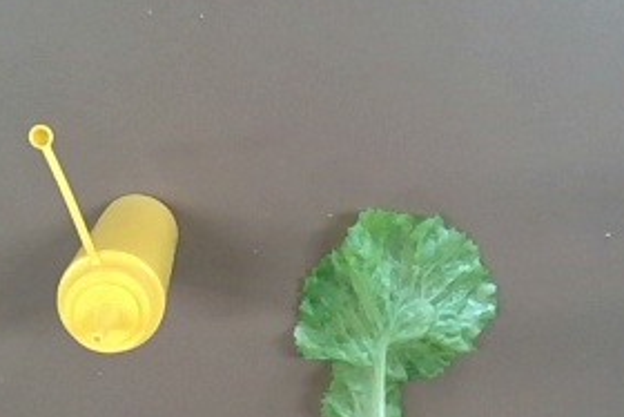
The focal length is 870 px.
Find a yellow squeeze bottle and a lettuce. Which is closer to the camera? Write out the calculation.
Yellow squeeze bottle: at (114, 284), depth ≈ 36.6 cm
Lettuce: at (402, 299), depth ≈ 51.3 cm
Comparison: 36.6 < 51.3
Closer to the camera: yellow squeeze bottle
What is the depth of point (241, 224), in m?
0.515
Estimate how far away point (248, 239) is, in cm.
51.8
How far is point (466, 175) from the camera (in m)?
0.514
